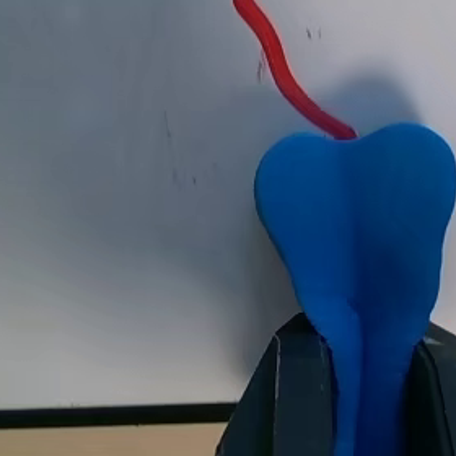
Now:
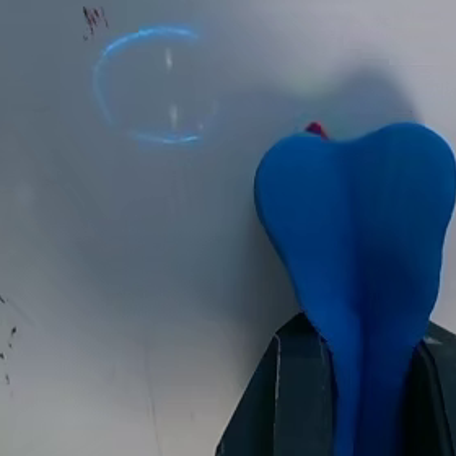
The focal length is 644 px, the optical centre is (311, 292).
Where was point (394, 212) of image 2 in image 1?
moved
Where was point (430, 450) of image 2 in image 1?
on the gripper
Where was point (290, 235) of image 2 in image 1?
moved
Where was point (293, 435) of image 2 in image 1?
on the gripper
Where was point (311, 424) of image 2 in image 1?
on the gripper
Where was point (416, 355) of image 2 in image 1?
on the gripper
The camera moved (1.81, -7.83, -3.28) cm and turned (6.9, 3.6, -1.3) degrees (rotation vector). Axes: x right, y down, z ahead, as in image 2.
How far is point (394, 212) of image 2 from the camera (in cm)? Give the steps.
Match in image 1: it moved, so can't triangulate
Depth by eye: about 10.8 cm
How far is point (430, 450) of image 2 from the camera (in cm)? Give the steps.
Match in image 1: it moves with the camera, so can't triangulate
Depth by eye: about 9.5 cm
